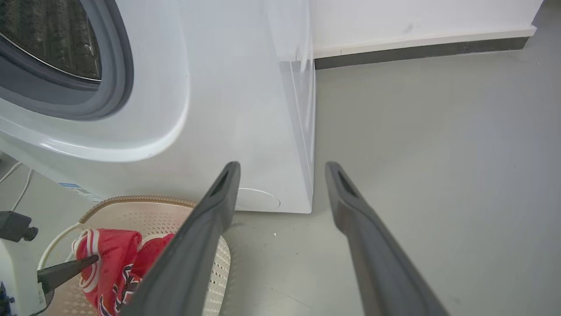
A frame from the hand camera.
(1) Find the distance between the point at (134, 106) and the camera.
Solution: 11.2 inches
(2) Would you say the point at (233, 104) sits under 4 inches away from the camera? Reply YES or NO.
Solution: NO
(3) How far from the point at (334, 287) is the point at (506, 274)?
Solution: 11.5 inches
(4) How far away does the point at (198, 134) sit from the point where this was shot?
Solution: 11.1 inches
(5) Which has the larger distance to the camera, the point at (403, 19) or the point at (334, 287)?
Solution: the point at (403, 19)
(6) Please verify whether the lens is less than 32 inches from the point at (438, 159). Reply YES or NO.
Solution: YES
(7) Looking at this photo, what's the depth of the point at (506, 274)?
Solution: 13.3 inches
(8) Not the pixel distance, the real one: how far is the point at (134, 106) from the point at (438, 159)?
Solution: 24.0 inches
